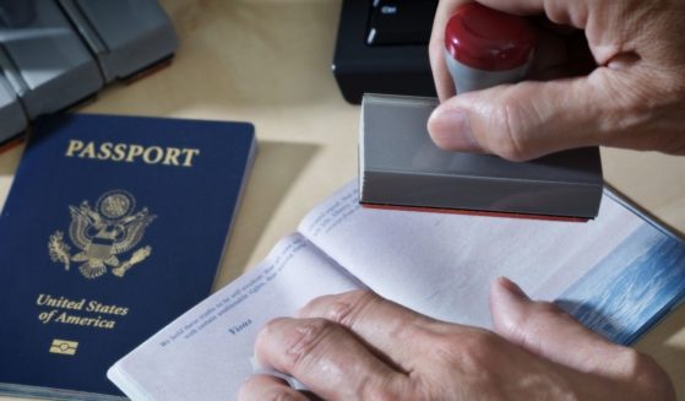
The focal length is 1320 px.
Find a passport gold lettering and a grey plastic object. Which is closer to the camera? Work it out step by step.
Passport gold lettering: at (132, 153), depth ≈ 51.2 cm
Grey plastic object: at (465, 173), depth ≈ 40.3 cm
Comparison: 40.3 < 51.2
Answer: grey plastic object
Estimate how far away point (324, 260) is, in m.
0.471
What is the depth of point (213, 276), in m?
0.475
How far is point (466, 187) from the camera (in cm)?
40.5
